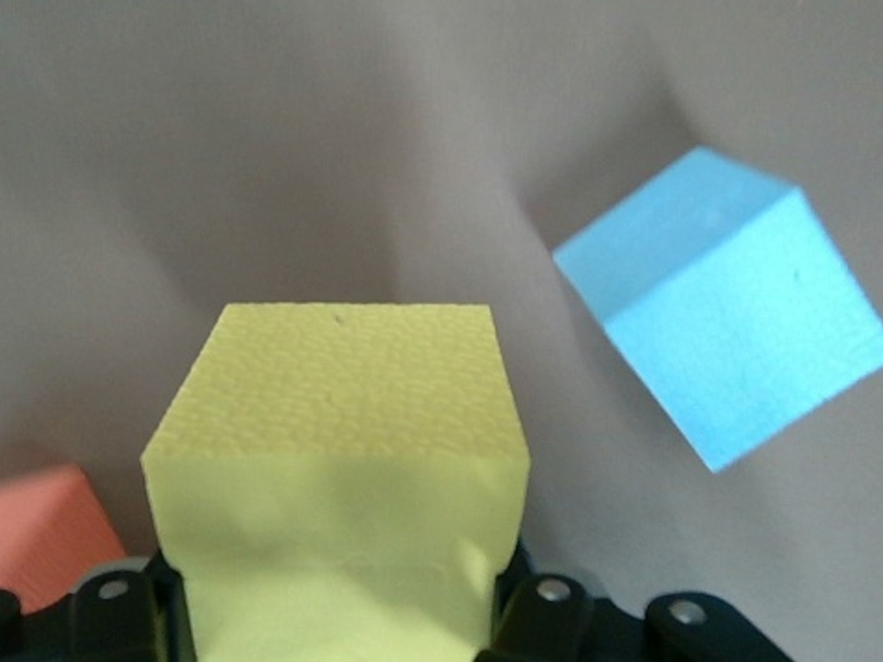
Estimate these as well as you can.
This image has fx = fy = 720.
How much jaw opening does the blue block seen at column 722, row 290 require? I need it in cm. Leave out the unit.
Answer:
6
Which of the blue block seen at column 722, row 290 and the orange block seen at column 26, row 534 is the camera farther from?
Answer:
orange block
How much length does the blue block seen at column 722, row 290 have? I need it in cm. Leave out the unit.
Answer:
8
